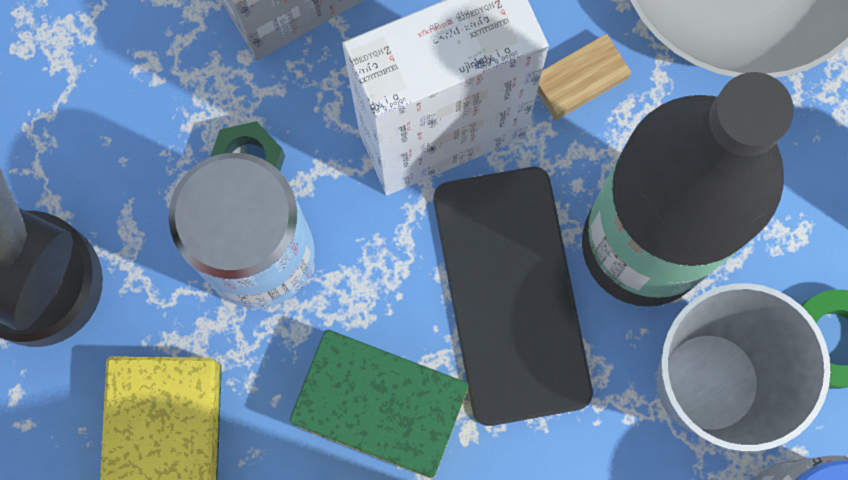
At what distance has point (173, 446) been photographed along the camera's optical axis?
2.727ft

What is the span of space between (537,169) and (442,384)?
14.3cm

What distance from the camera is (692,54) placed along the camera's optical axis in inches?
34.31

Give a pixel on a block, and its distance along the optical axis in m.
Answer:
(582, 77), 0.882 m

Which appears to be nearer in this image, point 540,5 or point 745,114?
point 745,114

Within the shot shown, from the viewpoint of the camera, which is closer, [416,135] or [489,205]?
[416,135]

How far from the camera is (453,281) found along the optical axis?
0.868m

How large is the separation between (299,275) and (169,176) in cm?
11.1

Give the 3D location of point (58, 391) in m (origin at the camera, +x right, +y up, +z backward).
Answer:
(-0.212, -0.088, -0.866)

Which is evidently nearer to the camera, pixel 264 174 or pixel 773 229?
pixel 264 174

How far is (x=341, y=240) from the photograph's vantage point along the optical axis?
0.881 metres

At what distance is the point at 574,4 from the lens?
90.6 centimetres

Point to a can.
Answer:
(242, 229)

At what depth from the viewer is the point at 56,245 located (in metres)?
0.771

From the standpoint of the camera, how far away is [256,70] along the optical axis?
900 millimetres

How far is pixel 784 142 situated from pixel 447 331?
9.09 inches

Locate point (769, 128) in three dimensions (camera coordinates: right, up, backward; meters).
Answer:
(0.135, 0.043, -0.582)

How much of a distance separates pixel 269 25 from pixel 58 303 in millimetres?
198

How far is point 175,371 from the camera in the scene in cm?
83.8
